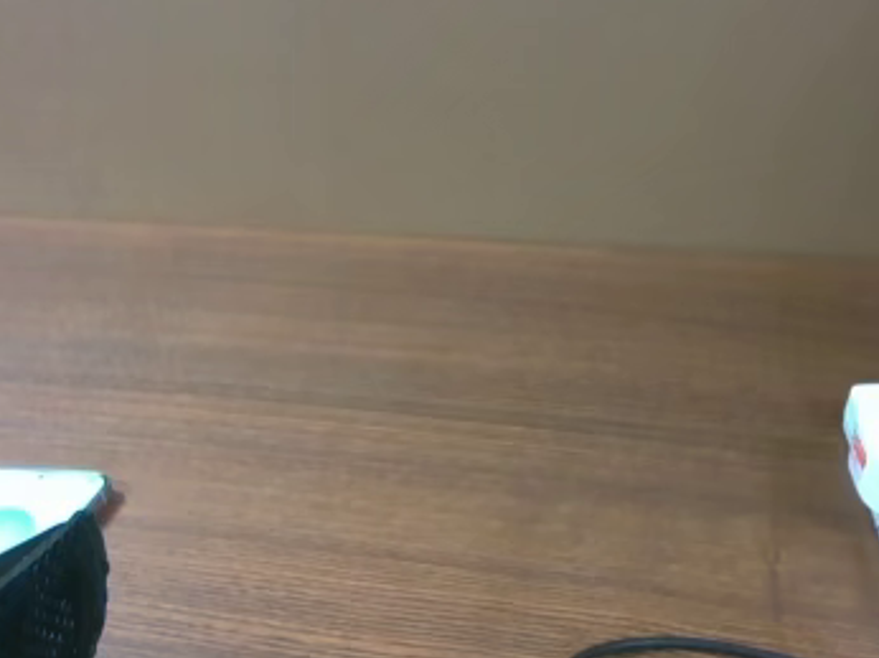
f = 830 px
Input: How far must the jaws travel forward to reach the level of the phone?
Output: 21.7 centimeters.
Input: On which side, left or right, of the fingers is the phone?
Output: Left.
